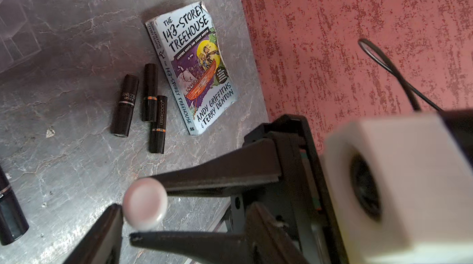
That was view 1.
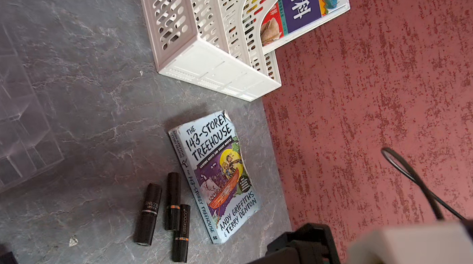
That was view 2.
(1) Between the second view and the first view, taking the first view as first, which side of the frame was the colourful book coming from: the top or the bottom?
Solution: the top
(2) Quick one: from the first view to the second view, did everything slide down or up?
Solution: down
